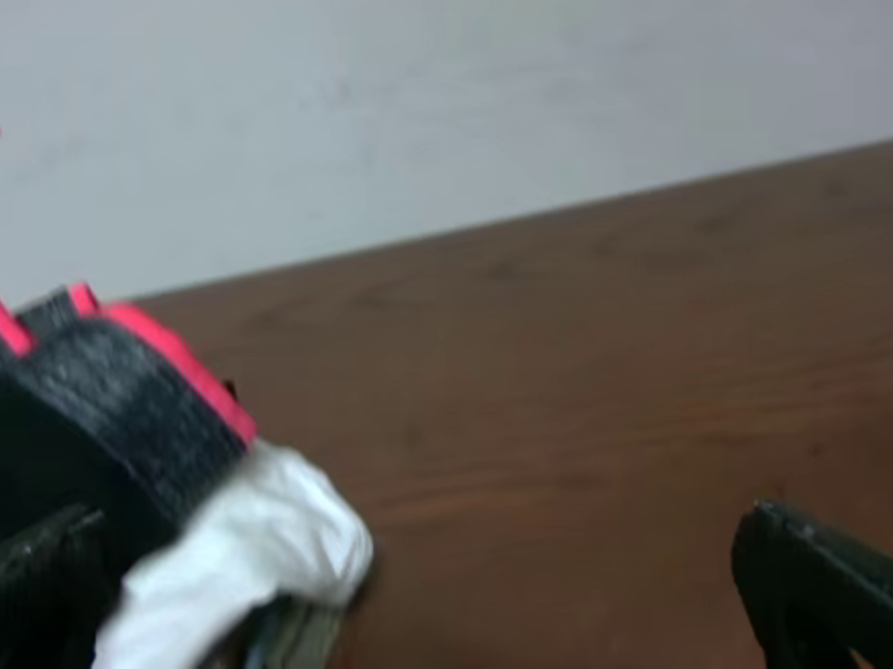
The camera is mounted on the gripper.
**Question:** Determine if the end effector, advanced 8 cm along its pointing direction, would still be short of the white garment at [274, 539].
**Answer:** Yes.

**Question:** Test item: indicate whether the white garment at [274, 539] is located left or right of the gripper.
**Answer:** To line up with the white garment at [274, 539], the gripper must shift left.

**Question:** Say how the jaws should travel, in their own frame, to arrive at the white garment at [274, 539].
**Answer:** The hand-frame displacement from the fingertips to the white garment at [274, 539] is 5.6 cm left, 11.4 cm down and 11.0 cm forward.

